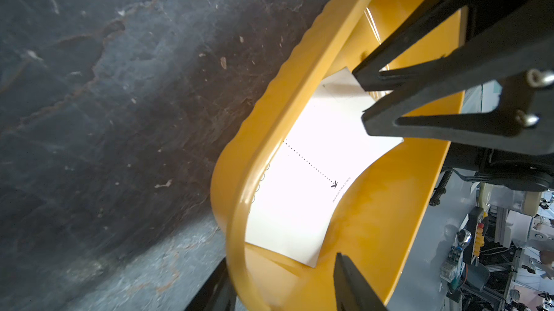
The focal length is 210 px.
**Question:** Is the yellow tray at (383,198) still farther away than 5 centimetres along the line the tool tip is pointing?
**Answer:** yes

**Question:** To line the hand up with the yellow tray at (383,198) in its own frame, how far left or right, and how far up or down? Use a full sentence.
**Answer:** Move the gripper 9.0 centimetres to the right and 3.2 centimetres down.

